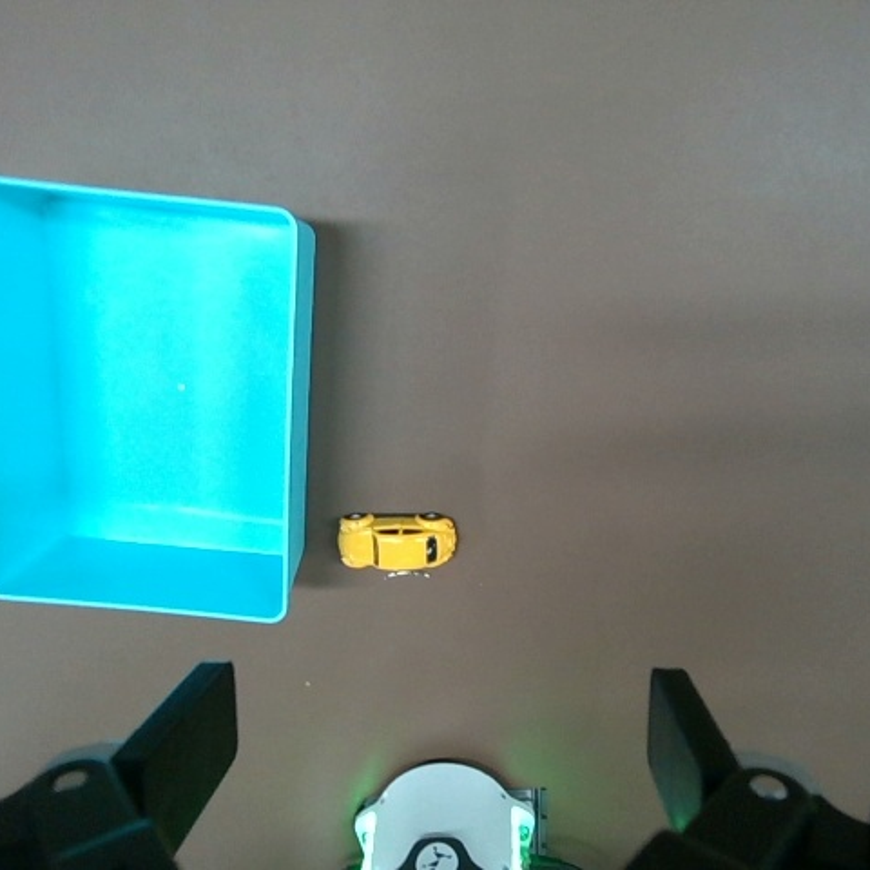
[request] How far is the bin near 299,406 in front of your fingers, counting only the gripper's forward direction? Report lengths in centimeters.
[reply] 41.2 cm.
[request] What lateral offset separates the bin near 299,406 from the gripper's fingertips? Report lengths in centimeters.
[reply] 14.3 cm to the left.
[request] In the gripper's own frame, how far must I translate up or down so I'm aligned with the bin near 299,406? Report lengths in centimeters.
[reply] 5.5 cm up.
